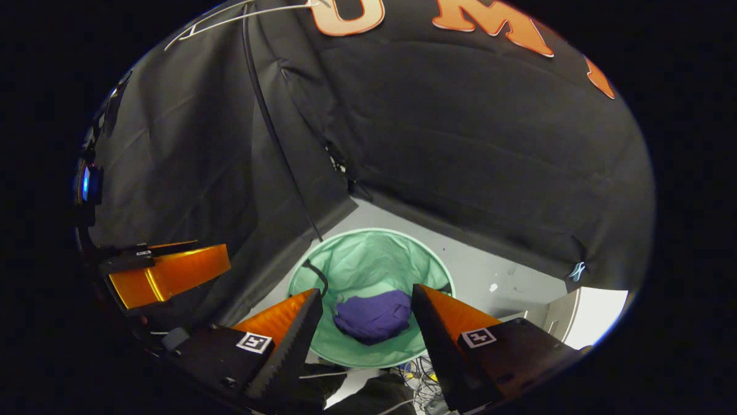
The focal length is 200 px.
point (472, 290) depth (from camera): 24.6 inches.
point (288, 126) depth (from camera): 30.1 inches.
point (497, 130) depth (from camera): 17.1 inches.
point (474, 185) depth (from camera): 24.0 inches.
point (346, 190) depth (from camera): 42.4 inches.
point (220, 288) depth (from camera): 24.6 inches.
